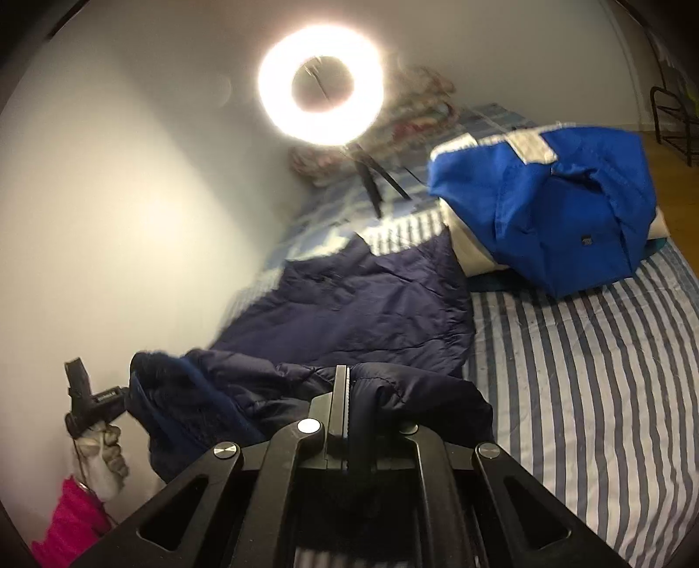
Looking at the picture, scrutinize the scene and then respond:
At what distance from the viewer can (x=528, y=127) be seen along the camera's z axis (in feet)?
2.041

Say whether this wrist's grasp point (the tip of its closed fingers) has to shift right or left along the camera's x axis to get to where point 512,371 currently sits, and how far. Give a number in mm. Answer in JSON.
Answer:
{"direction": "right", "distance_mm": 166}

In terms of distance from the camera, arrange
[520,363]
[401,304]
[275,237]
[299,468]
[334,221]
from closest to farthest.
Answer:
[299,468] → [520,363] → [401,304] → [334,221] → [275,237]

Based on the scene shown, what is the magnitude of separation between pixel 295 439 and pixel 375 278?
342 mm

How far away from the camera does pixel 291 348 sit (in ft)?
1.320

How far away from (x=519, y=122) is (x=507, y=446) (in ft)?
3.421

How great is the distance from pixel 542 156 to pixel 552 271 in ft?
0.513

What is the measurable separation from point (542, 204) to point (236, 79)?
4.666ft

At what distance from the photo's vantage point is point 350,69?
459mm

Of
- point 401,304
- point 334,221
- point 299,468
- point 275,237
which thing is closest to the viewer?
point 299,468

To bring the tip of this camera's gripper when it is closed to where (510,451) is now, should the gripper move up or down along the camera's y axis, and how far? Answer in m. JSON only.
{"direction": "down", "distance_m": 0.097}

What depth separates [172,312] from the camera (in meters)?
0.636

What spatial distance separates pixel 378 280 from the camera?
0.392 meters

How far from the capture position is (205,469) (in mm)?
56

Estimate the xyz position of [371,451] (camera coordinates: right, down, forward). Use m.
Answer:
(0.007, 0.046, 0.074)

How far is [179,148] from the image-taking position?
26.94 inches

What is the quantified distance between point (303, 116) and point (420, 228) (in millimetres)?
420

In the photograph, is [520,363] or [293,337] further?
[293,337]

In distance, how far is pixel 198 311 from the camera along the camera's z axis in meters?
0.711

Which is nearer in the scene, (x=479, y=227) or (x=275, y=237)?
(x=479, y=227)

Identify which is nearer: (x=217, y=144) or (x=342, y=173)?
(x=217, y=144)

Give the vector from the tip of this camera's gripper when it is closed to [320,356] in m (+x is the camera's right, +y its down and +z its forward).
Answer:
(-0.036, 0.037, 0.225)

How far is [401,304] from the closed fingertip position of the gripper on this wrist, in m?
0.216

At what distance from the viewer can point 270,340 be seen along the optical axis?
44.9 cm

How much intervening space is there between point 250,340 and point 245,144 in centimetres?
90.9

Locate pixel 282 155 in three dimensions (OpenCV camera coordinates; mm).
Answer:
(-315, -704, 1158)

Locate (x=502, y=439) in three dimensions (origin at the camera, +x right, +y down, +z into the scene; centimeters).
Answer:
(14.1, 12.6, 19.4)
